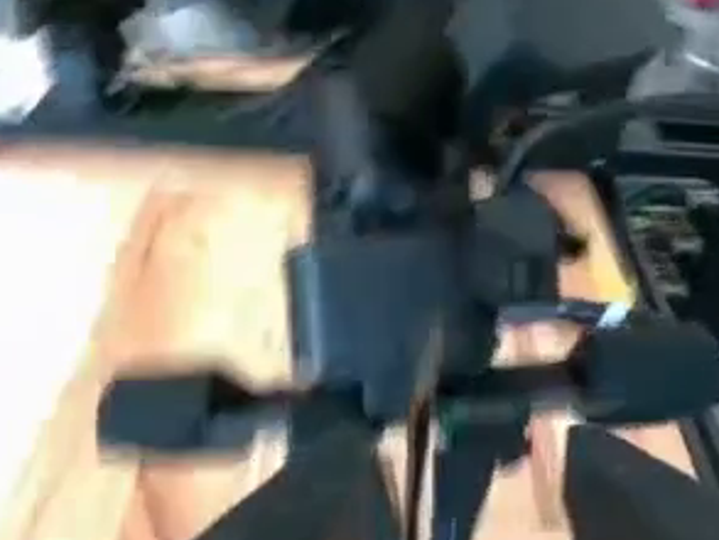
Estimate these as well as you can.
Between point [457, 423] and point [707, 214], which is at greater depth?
point [707, 214]
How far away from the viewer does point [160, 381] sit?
259 mm
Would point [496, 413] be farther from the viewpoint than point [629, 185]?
no
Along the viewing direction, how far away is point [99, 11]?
549 mm
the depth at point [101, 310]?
433 mm
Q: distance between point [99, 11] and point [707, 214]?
458 mm
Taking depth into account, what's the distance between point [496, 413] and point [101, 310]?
263 mm
